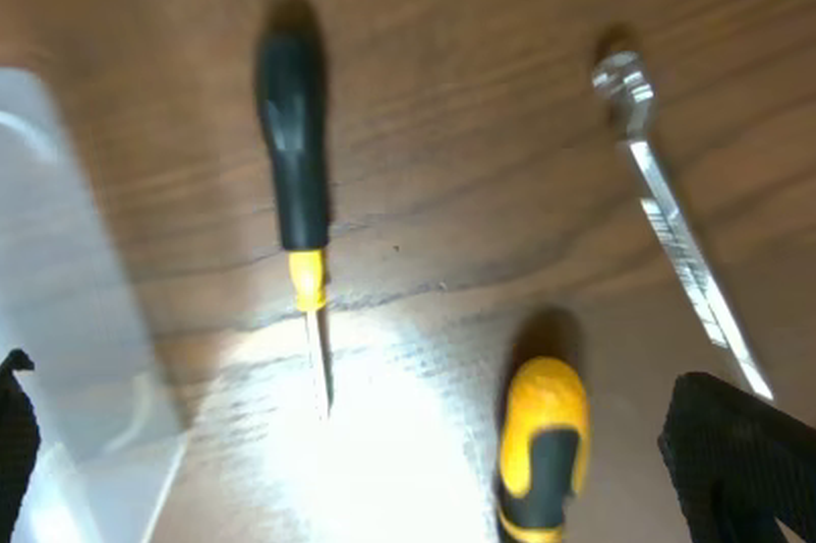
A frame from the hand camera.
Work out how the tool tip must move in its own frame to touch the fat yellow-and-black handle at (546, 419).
3 in to the right; 4 in down; 4 in forward
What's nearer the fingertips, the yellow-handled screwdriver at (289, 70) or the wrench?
the yellow-handled screwdriver
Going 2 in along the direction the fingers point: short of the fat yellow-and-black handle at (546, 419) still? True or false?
true
